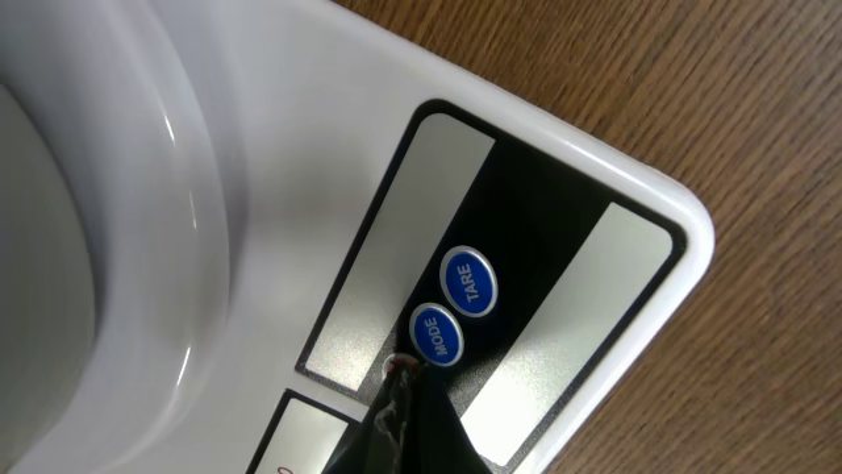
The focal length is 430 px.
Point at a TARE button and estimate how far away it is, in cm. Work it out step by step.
Position in the image: (466, 274)
Edge pixels: (442, 288), (494, 275)
Apparent span = sqrt((494 - 442)^2 + (288 - 275)^2) = 54 px
True span ≈ 1.1 cm
Distance from the camera = focal length * true span / apparent span = 430 * 1.1 / 54 = 8.8 cm
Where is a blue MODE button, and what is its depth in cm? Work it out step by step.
Position in the image: (434, 327)
Edge pixels: (413, 311), (459, 357)
Apparent span = sqrt((459 - 413)^2 + (357 - 311)^2) = 65 px
True span ≈ 1.4 cm
Distance from the camera = focal length * true span / apparent span = 430 * 1.4 / 65 = 9.3 cm
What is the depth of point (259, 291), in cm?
9.4
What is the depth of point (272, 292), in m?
0.093
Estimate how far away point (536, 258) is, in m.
0.082
